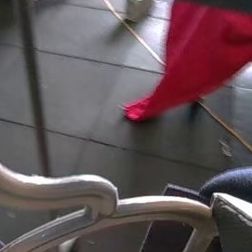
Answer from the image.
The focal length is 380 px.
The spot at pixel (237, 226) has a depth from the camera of 9.7 centimeters.
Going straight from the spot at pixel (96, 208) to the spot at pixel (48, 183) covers 2.1 centimeters.
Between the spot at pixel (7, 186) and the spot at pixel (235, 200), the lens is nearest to the spot at pixel (7, 186).
